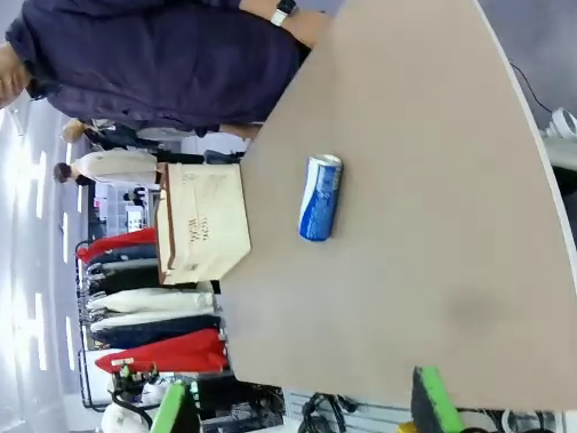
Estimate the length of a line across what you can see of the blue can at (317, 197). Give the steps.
Actual span ≈ 5.5 cm
Endpoints: (303, 195), (338, 200)
Span in pixels = √((338 − 303)² + (200 − 195)²) = 35 px
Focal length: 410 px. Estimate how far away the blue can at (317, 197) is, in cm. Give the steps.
Distance from the camera = focal length × actual span ÷ span in pixels = 410 × 5.5 ÷ 35 = 64.4 cm
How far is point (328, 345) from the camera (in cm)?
70.4
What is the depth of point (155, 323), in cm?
216.0
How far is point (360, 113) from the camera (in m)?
0.567
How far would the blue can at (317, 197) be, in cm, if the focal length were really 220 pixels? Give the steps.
Distance from the camera = focal length × actual span ÷ span in pixels = 220 × 5.5 ÷ 35 = 34.6 cm
